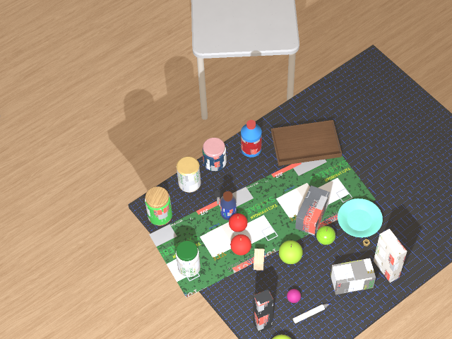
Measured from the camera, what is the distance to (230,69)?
4319 mm

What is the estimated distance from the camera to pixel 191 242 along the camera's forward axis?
280.7 cm

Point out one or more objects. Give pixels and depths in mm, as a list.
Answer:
- jar (188, 258): 2778 mm
- plate (359, 217): 2972 mm

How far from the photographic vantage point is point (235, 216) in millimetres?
2929

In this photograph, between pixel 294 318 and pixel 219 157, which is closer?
pixel 294 318

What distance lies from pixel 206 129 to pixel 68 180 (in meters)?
0.646

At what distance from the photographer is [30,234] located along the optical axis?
3.869 meters

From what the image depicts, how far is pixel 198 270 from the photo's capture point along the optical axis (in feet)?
9.415

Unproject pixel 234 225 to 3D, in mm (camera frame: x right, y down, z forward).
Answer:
(28, 177, 2920)

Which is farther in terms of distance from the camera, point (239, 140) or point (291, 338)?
point (239, 140)

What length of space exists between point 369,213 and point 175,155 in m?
1.302

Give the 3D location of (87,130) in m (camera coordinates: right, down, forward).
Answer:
(-0.621, -0.175, 4.152)

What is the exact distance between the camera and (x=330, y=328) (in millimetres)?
2775

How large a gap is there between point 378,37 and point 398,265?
188.0 centimetres

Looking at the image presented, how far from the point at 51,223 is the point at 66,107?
604mm

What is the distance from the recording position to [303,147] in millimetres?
3125

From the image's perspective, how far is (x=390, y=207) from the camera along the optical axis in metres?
2.995
